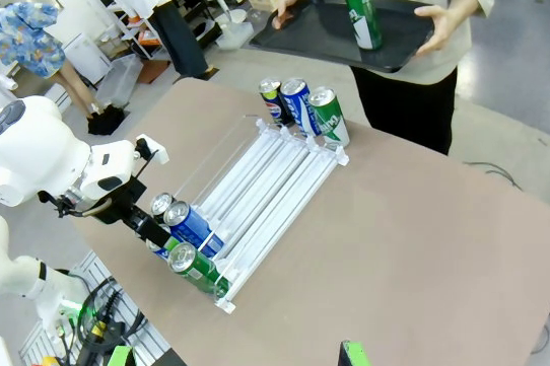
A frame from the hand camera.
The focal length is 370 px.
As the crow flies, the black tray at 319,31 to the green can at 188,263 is 60.0 cm.
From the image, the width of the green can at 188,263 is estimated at 4.7 cm.
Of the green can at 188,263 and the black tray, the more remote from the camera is the black tray.
